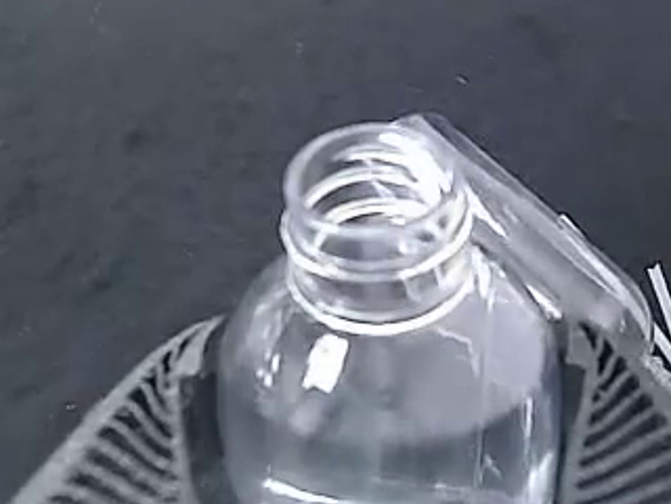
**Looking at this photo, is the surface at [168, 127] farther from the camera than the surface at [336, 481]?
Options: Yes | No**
Yes

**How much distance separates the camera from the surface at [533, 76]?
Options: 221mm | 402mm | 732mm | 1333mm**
402mm

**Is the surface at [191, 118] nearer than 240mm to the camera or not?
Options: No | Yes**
No

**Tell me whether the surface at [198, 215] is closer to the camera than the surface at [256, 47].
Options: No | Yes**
Yes

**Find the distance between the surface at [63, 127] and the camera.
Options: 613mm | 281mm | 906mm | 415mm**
415mm

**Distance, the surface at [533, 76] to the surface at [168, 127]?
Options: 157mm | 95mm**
157mm

